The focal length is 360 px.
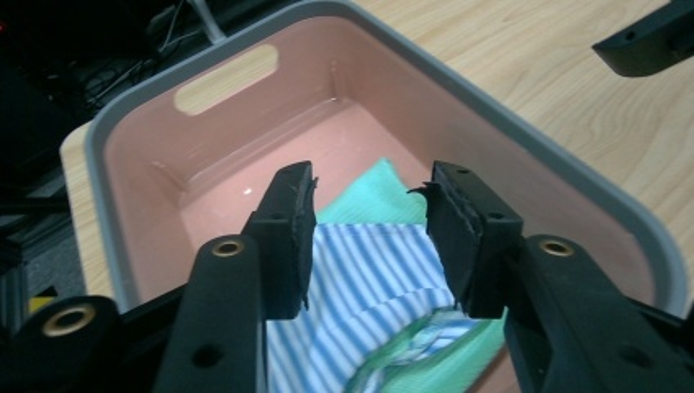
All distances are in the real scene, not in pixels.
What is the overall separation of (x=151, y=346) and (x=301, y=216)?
42 mm

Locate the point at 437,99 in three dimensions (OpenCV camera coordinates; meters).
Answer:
(0.053, -0.057, 0.208)

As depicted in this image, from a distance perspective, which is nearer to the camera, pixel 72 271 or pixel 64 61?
pixel 72 271

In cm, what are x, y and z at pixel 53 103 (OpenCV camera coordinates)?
(-98.8, -31.2, 118.3)

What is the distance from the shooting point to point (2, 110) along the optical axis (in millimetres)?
1090

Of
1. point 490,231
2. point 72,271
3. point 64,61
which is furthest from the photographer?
point 64,61

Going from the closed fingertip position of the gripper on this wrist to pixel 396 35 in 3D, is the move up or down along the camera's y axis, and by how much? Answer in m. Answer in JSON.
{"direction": "up", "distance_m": 0.100}

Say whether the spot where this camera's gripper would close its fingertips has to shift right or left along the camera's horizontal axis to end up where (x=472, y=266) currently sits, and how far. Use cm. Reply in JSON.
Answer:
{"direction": "right", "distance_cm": 1.9}

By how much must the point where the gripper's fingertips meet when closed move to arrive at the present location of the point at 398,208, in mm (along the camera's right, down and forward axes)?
(22, 5, 108)

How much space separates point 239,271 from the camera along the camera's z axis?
0.07 m

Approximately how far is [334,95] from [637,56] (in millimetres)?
221

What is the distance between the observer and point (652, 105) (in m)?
0.26

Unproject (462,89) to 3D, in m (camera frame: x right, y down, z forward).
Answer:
(0.060, -0.057, 0.186)

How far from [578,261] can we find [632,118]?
0.858 feet

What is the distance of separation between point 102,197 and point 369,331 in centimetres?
15.5

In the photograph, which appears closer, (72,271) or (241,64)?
(241,64)

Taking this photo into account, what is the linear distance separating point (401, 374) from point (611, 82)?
275 mm

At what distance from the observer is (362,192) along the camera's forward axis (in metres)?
0.23

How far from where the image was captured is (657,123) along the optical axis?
0.25 meters

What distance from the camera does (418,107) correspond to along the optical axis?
23.2 cm

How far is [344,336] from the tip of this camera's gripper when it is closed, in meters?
0.10

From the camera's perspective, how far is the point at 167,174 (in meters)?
0.27

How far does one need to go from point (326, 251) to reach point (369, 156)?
10.1cm

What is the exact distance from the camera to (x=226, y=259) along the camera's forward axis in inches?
2.76

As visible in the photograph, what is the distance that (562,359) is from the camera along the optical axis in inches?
2.17

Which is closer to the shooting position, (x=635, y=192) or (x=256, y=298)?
(x=256, y=298)

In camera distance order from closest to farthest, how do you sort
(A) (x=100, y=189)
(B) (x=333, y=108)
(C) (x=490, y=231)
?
(C) (x=490, y=231) < (A) (x=100, y=189) < (B) (x=333, y=108)
